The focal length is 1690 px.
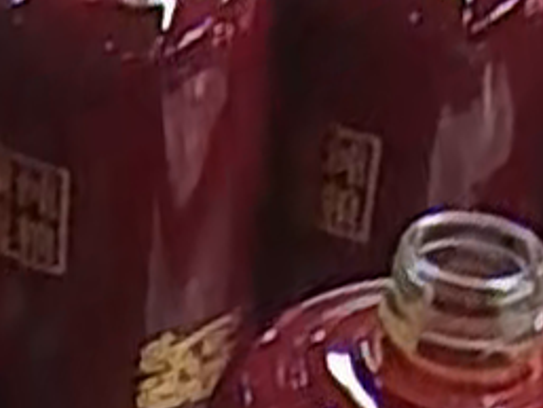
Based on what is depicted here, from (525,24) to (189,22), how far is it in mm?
96

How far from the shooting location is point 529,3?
1.551 feet

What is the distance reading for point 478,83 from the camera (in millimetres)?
483

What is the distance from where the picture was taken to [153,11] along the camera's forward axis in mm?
440

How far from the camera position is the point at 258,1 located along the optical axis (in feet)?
1.528

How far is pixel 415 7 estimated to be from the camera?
469 millimetres

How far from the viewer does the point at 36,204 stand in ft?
1.442

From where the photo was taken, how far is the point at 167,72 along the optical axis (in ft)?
1.468

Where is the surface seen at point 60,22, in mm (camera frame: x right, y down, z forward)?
(-55, -48, 443)

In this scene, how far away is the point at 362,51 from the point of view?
475mm

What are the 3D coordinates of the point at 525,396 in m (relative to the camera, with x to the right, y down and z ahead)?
(0.040, 0.031, 0.279)

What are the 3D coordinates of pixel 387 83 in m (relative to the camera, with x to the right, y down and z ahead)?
(0.031, -0.033, 0.475)

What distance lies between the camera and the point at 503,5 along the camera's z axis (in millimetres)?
468
